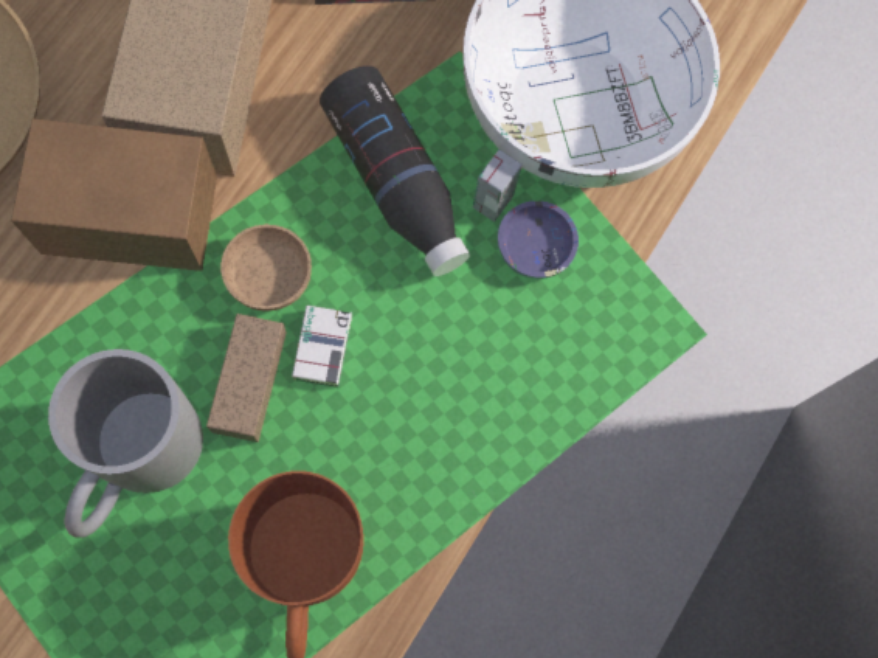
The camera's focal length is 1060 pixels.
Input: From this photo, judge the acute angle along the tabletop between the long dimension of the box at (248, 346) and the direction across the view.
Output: 78 degrees
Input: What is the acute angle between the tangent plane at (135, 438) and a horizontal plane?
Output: 0 degrees
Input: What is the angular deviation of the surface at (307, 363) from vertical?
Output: 90 degrees
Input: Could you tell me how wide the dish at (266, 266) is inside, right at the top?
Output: 6 centimeters
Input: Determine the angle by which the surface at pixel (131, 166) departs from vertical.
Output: 90 degrees
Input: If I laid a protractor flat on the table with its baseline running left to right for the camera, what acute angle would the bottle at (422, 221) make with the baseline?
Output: 61 degrees
